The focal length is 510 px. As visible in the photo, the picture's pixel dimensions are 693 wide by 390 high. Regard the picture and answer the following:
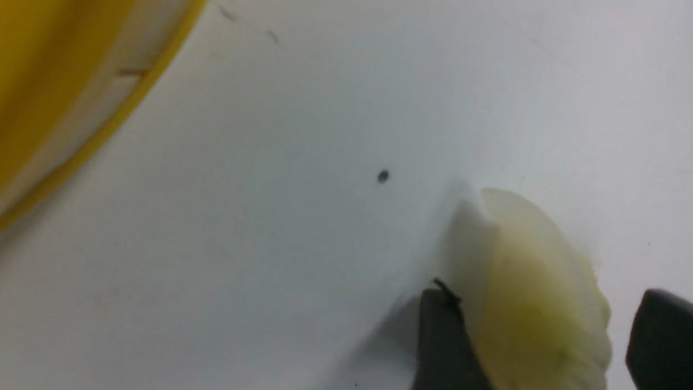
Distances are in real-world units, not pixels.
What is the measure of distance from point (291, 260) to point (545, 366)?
54mm

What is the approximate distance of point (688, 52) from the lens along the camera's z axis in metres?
0.116

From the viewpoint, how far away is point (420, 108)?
0.339 ft

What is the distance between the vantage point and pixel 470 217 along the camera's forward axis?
111 millimetres

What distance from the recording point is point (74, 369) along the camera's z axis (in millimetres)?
98

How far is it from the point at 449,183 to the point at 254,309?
4.8 centimetres

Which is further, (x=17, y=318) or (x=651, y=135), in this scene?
(x=651, y=135)

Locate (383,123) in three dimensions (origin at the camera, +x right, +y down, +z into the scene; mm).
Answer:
(8, -14, 102)

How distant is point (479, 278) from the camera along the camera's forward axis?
0.370 feet

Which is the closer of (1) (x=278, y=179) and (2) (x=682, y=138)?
(1) (x=278, y=179)

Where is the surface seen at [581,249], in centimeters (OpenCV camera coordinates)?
(5.6, 1.3, 12.1)

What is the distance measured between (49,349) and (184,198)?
1.49 inches

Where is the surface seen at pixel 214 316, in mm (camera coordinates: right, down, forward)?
(-26, 24, 102)

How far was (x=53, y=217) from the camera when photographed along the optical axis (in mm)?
91

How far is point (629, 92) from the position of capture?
11.4 cm

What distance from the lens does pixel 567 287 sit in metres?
0.102

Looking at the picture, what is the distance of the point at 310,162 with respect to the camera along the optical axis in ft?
0.328

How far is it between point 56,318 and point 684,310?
12.1cm

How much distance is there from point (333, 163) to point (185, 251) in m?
0.033

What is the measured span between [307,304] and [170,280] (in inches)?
1.10
